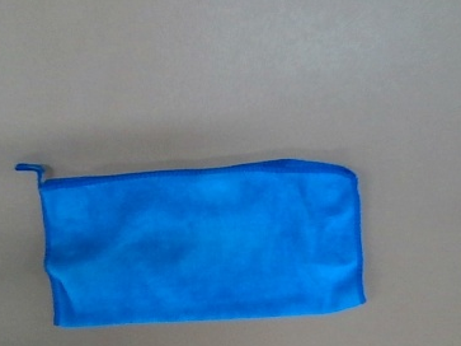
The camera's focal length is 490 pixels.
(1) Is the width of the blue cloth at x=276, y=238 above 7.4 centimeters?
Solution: Yes.
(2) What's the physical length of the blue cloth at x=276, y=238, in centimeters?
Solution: About 28.5 centimeters.
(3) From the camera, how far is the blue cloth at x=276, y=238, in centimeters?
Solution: About 44.9 centimeters.
